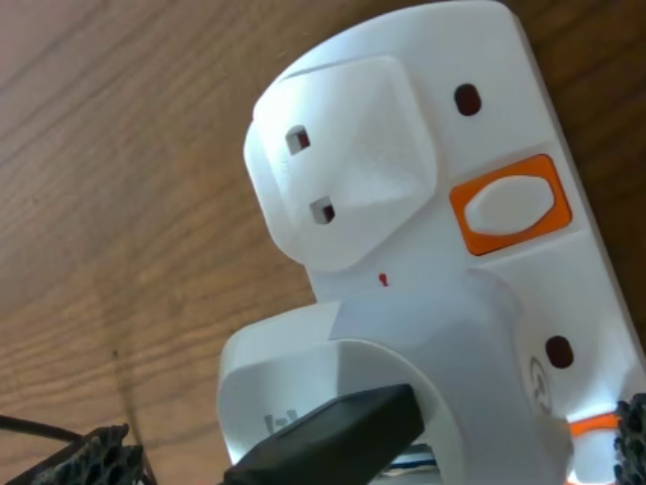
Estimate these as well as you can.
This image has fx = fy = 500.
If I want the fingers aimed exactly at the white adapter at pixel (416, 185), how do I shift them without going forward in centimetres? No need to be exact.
Right by 1 cm, up by 4 cm
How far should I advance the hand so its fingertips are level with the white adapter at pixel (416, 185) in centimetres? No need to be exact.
3 cm
